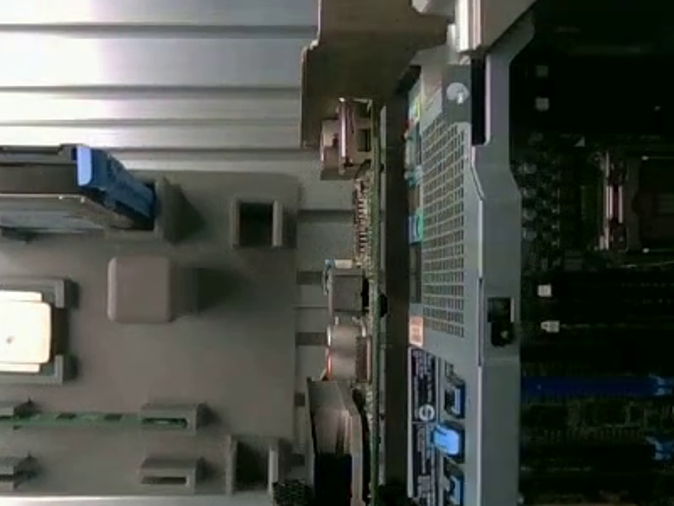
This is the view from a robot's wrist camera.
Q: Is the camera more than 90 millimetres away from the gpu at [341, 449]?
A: Yes.
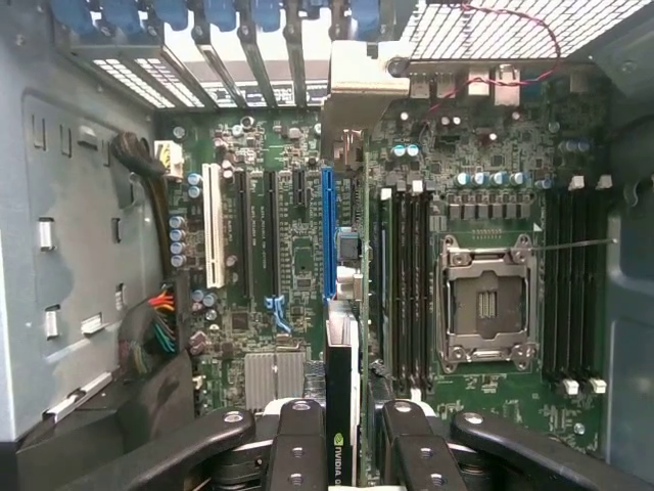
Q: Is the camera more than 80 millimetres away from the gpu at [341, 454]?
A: Yes.
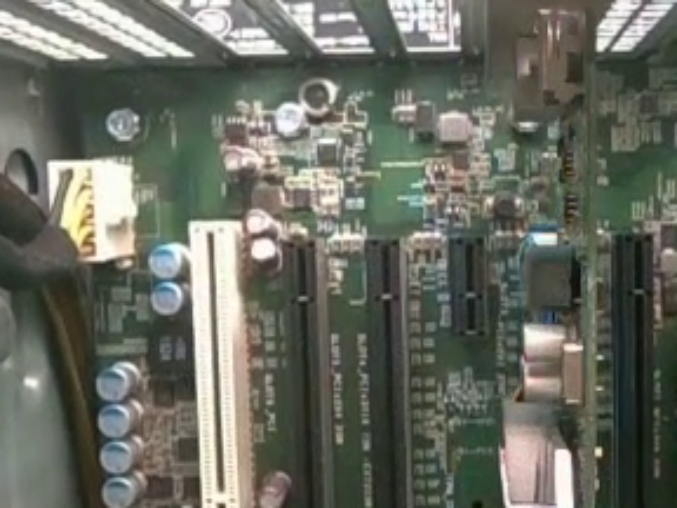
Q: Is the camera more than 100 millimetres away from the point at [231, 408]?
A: Yes.
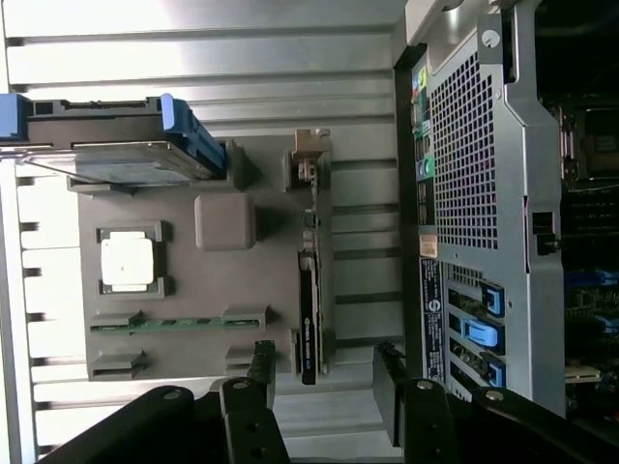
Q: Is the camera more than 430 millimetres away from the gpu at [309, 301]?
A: No.
